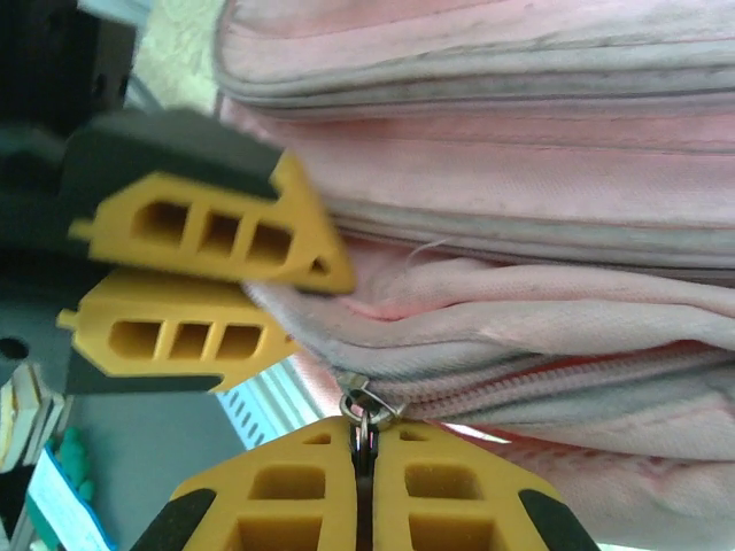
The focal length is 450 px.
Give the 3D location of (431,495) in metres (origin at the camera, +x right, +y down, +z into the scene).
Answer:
(0.011, 0.036, 0.073)

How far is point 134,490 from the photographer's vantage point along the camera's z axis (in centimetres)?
48.8

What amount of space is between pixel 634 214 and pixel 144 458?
1.729 ft

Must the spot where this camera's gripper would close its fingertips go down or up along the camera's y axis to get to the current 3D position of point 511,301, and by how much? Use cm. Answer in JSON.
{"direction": "up", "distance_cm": 2.8}

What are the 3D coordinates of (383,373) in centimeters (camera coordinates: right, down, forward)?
(0.4, 1.9, 8.7)

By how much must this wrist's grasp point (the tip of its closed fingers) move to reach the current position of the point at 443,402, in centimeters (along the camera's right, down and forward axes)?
(1.5, -0.9, -0.6)

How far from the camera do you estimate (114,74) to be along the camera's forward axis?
0.120 meters

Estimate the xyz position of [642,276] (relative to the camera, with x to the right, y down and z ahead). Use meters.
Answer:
(0.051, 0.001, 0.082)

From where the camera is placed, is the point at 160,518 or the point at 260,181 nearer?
the point at 160,518

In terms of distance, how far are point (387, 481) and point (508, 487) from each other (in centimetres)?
1.7

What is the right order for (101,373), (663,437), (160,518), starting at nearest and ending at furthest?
(160,518), (663,437), (101,373)

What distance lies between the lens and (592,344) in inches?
3.12

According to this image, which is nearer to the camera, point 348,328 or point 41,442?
point 348,328

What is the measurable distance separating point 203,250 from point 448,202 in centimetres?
5.8

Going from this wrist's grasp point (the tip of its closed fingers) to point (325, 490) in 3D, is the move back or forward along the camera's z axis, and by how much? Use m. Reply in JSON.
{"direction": "back", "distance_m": 0.030}

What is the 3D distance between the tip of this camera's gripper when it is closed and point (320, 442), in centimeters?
1.7

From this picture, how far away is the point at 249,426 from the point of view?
36.4 centimetres

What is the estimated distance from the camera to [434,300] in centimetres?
10.2

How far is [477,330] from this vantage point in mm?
87

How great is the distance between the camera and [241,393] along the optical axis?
37.1 centimetres

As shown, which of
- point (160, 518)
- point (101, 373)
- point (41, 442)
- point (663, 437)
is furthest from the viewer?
point (41, 442)

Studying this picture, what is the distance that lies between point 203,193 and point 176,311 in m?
0.028

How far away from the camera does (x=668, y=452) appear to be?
77 mm

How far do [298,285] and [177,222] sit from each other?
0.031 metres

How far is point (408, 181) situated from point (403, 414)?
0.194 ft

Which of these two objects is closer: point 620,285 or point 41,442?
point 620,285

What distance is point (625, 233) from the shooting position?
0.087 metres
